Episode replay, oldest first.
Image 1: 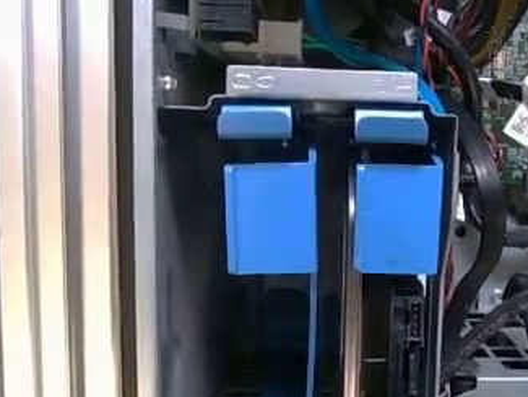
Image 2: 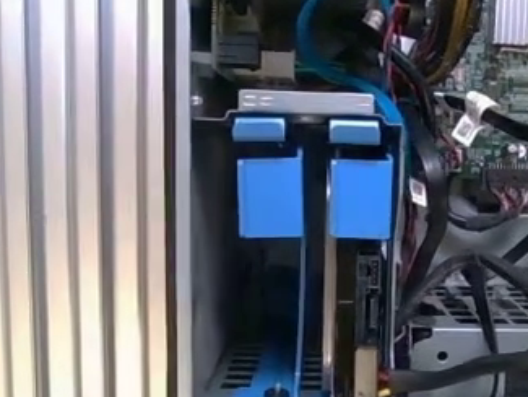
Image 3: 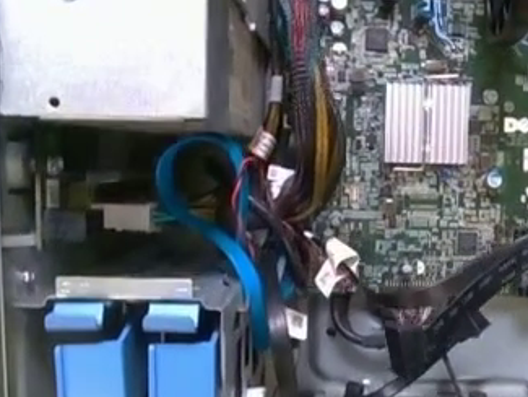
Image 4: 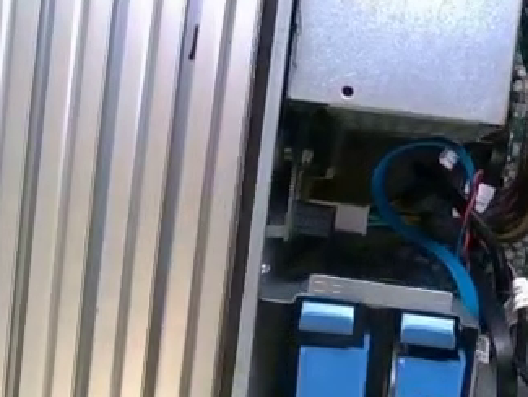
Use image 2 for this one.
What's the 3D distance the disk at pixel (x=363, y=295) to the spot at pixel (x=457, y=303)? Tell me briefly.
That's roughly 10.6 centimetres.
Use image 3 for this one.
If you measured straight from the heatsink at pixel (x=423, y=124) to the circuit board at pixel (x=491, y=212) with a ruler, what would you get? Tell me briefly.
Approximately 6.1 centimetres.
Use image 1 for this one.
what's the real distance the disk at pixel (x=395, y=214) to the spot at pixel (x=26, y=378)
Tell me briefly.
The distance is about 24.4 centimetres.
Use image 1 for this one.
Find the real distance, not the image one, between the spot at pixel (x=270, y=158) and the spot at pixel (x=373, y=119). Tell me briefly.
Best guess: 2.6 centimetres.
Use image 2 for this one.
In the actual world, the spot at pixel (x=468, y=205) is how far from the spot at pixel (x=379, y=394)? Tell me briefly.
Somewhere around 16.1 centimetres.
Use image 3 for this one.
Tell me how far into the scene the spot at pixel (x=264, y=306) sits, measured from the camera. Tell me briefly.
About 25.1 centimetres.
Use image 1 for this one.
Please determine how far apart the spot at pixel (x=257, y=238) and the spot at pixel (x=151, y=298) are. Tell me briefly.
They're about 2.7 centimetres apart.
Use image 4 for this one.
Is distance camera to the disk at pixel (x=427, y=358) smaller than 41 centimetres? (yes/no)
Yes
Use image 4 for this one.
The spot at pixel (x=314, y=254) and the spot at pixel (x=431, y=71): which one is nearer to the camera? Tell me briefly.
Should be the spot at pixel (x=431, y=71).
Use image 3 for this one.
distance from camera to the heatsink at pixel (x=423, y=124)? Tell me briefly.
Around 32.4 centimetres.
